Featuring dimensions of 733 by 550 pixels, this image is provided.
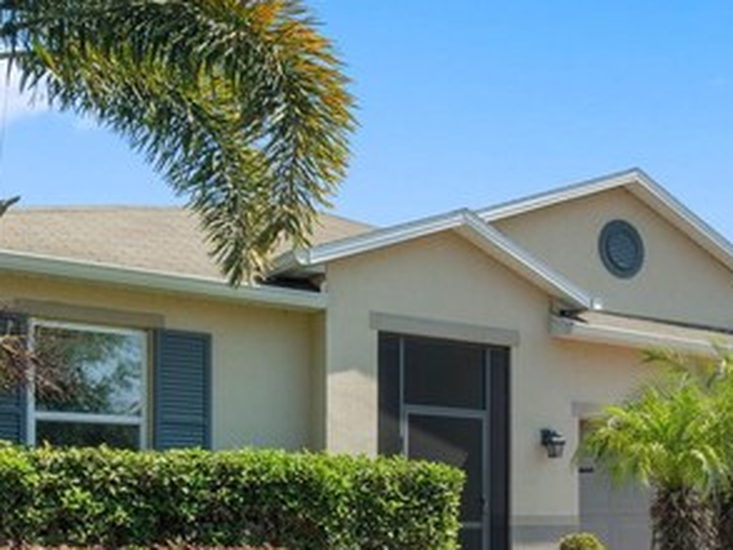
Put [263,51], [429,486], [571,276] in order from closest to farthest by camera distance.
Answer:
[263,51], [429,486], [571,276]

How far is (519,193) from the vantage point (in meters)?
17.5

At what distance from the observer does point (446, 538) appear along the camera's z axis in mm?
12646

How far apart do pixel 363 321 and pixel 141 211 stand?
4193 millimetres

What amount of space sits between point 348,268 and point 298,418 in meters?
1.87

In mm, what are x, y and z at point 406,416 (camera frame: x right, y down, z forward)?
(502, 1754, 14475)

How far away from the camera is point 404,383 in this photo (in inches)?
572

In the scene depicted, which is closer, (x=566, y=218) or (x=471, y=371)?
(x=471, y=371)

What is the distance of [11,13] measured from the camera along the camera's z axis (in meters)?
10.5

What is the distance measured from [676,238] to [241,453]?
10197 millimetres

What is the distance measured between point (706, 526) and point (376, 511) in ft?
11.3

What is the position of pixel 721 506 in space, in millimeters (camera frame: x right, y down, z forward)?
(3265, 2129, 10483)

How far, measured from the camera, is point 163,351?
13.0 metres

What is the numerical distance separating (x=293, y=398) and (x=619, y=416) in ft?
14.9

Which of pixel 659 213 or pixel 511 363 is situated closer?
pixel 511 363

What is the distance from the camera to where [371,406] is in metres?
13.9

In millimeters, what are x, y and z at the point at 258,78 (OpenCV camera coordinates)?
(-901, -1664, 10169)

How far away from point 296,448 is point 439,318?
97.7 inches

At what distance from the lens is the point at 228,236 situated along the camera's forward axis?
37.7ft

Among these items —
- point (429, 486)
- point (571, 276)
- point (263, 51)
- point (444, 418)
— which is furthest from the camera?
point (571, 276)

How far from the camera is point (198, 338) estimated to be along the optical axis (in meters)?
13.3

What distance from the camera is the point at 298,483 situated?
11.7 m

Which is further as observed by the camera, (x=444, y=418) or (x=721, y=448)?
(x=444, y=418)
